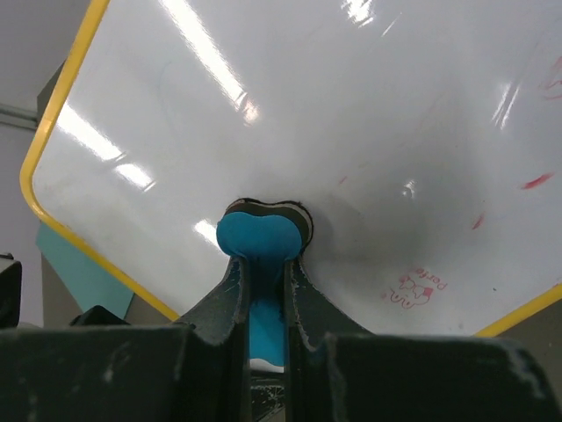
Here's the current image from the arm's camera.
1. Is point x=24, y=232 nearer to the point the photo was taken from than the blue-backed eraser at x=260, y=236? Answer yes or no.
No
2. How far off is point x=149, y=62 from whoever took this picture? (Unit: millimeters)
I'd say 127 millimeters.
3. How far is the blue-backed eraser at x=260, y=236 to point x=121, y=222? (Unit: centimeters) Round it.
7 centimeters or so.
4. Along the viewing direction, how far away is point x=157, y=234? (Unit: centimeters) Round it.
Around 16 centimeters.
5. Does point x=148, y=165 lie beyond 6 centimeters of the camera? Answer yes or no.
Yes
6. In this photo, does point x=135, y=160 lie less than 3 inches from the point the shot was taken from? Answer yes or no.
No
